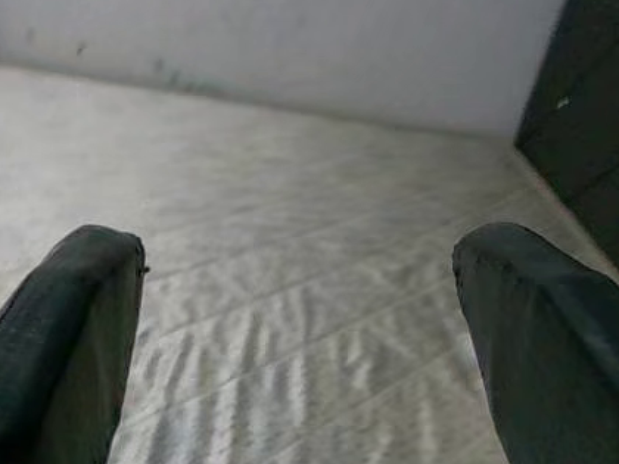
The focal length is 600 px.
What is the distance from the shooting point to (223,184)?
101.5cm

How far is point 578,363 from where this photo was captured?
0.236 feet

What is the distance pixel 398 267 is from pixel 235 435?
39.6cm

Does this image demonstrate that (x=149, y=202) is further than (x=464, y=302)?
Yes

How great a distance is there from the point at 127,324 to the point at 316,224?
33.92 inches

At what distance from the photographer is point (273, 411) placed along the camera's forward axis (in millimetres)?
620

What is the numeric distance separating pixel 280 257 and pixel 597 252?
537 mm

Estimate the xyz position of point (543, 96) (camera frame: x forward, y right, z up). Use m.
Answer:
(1.297, 0.486, 0.285)

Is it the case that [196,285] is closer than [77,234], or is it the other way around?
[77,234]

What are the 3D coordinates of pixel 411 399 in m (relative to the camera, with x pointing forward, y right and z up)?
(0.676, 0.110, -0.183)

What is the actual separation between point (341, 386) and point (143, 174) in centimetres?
52.5

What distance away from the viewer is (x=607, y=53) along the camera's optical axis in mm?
1093

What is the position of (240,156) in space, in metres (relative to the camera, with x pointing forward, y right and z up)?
(1.120, -0.130, 0.141)

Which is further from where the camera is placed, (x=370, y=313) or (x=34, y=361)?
(x=370, y=313)

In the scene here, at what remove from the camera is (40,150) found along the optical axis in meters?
1.005

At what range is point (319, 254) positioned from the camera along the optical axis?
0.886 m

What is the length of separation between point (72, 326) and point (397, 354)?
2.272 feet

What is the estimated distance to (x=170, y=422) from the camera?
0.582 meters

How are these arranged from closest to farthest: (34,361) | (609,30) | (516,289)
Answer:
(34,361)
(516,289)
(609,30)

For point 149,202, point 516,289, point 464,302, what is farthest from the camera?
point 149,202

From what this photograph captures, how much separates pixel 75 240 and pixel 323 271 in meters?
0.764

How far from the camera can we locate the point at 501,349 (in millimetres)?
93

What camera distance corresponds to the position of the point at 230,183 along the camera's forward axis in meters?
1.019
